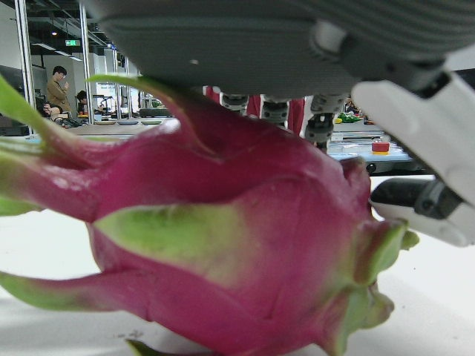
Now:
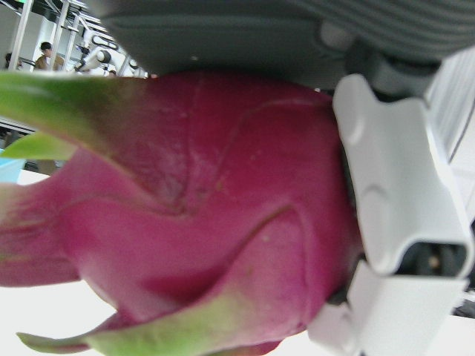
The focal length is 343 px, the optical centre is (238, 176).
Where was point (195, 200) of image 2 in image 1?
moved
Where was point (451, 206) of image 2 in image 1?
out of view
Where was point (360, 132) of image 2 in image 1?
moved
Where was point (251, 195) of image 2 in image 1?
moved
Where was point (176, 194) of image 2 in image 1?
moved
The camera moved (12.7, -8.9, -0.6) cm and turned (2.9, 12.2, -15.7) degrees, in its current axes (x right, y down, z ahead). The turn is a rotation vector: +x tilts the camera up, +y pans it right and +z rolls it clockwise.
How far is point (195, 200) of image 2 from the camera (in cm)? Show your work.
Match in image 1: it moved, so can't triangulate
Depth ≈ 8.5 cm
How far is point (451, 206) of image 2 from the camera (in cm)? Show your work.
Match in image 1: out of view, so can't triangulate
Depth ≈ 7.0 cm
